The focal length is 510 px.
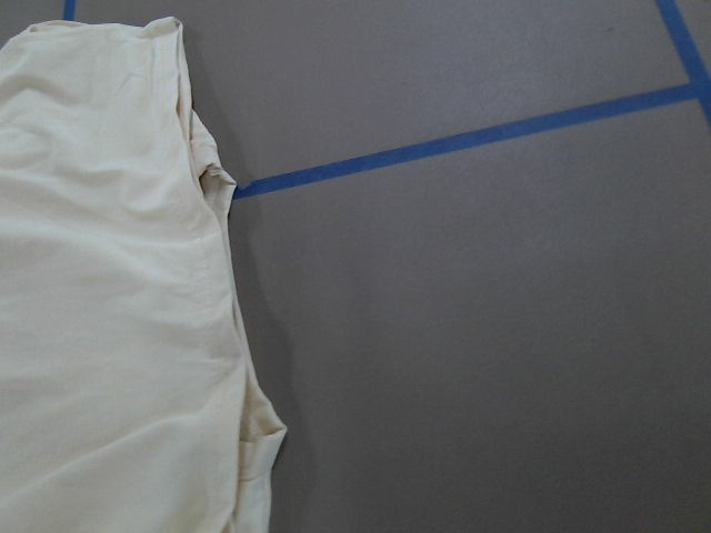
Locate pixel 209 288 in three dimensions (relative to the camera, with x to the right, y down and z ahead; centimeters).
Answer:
(-8.3, 1.3, 28.8)

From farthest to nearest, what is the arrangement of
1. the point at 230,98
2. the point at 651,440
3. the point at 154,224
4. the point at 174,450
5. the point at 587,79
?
the point at 230,98 → the point at 154,224 → the point at 587,79 → the point at 174,450 → the point at 651,440

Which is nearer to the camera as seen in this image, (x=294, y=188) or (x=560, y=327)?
(x=560, y=327)

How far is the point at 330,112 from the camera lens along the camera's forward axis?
12.46 inches

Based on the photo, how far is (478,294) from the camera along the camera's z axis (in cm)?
26.2

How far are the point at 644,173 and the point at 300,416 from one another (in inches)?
8.50

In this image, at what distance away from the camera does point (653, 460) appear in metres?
0.223

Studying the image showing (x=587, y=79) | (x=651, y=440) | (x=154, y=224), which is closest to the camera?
(x=651, y=440)

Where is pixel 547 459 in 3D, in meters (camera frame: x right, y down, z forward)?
(0.086, 0.088, 0.232)

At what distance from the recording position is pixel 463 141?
0.955 ft

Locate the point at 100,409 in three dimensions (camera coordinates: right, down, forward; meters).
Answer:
(-0.141, 0.080, 0.283)

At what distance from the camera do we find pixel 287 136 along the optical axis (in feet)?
1.042

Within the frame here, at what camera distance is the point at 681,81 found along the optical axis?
27.5 cm

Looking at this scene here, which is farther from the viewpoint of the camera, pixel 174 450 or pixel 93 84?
pixel 93 84

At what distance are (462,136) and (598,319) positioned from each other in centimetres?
12.3

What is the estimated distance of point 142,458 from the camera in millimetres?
269

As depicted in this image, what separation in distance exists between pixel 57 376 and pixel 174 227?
10.8 centimetres

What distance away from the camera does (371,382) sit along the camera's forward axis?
10.20 inches

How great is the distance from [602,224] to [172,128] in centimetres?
25.6

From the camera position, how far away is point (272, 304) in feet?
0.931

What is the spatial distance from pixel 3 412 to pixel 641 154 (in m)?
0.377

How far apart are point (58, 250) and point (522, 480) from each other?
291mm

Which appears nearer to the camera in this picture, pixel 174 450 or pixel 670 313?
pixel 670 313
